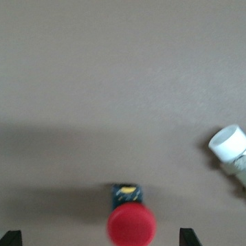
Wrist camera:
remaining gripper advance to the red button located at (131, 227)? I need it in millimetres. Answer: In the gripper's forward direction, the gap from the tips to the red button located at (131, 227) measures 37 millimetres.
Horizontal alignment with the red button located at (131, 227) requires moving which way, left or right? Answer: Relative to the end effector, the red button located at (131, 227) falls on the right.
